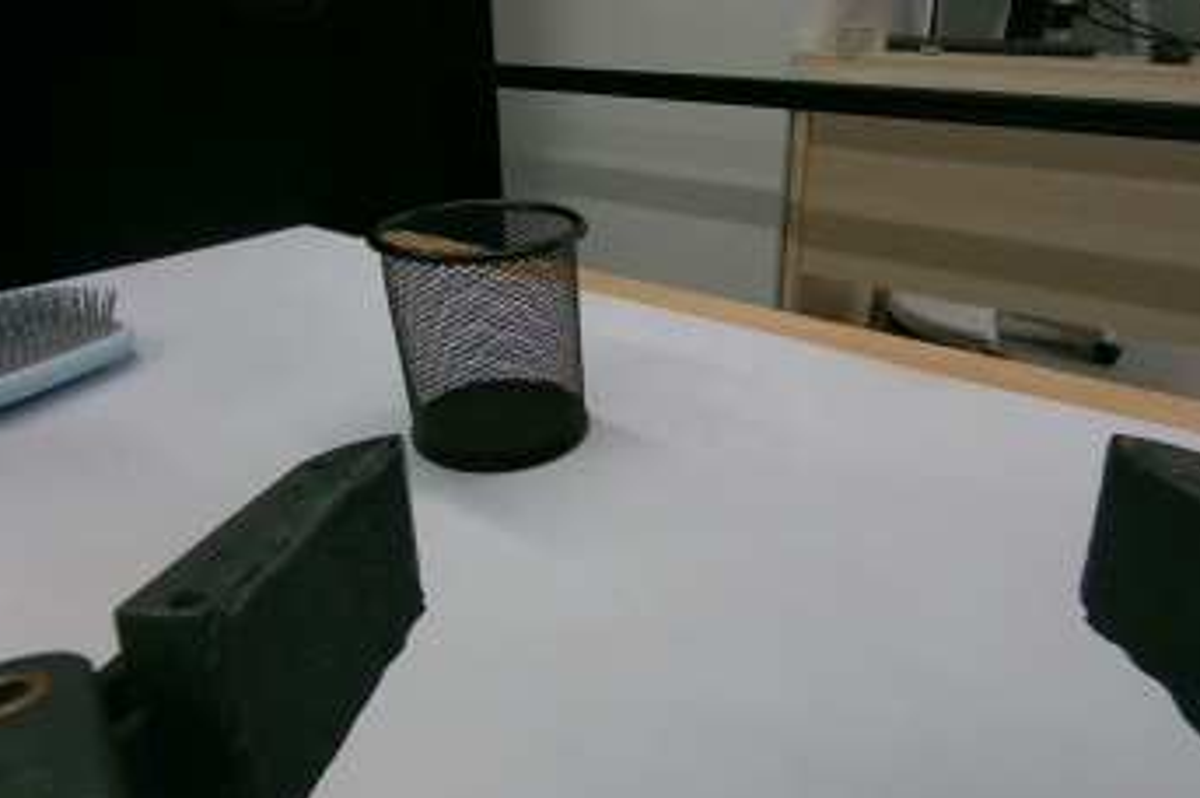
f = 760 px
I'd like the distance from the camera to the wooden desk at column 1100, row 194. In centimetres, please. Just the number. 123.7
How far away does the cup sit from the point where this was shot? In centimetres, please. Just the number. 29.9
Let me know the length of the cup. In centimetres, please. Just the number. 12.6
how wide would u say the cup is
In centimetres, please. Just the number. 7.4
